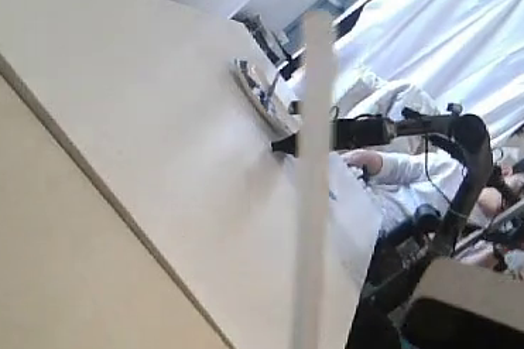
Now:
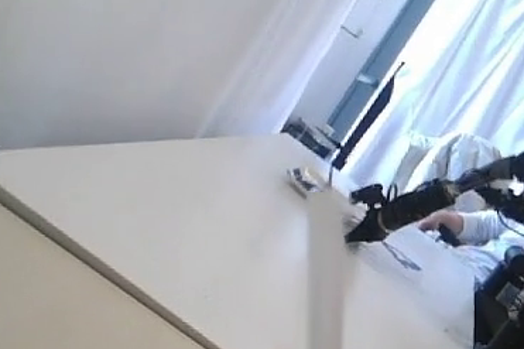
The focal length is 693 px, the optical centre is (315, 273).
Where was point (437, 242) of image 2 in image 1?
[357, 179]
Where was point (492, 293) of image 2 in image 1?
[394, 242]
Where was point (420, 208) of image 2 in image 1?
[355, 137]
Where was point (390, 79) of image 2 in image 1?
[358, 8]
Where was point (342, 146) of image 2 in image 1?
[292, 59]
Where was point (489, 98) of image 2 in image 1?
[446, 59]
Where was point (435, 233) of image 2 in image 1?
[358, 171]
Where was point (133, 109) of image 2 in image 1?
out of view
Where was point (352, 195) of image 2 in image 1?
[292, 105]
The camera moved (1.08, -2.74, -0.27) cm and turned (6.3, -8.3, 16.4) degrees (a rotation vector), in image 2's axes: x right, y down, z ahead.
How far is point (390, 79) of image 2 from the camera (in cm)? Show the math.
Match in image 1: (358, 8)
Lens distortion: small
Corrected for the turn = (358, 8) rotated by (-6.3, 8.3, -16.4) degrees = (391, 73)
Parallax in y = 73 − 79 = -6 px, too small to triangulate
Depth by eye ≈ 355.0 cm
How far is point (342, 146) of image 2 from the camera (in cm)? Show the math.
Match in image 1: (292, 59)
Lens distortion: small
Corrected for the turn = (292, 59) rotated by (-6.3, 8.3, -16.4) degrees = (343, 140)
Parallax in y = 140 − 146 = -6 px, too small to triangulate
Depth by eye ≈ 361.6 cm
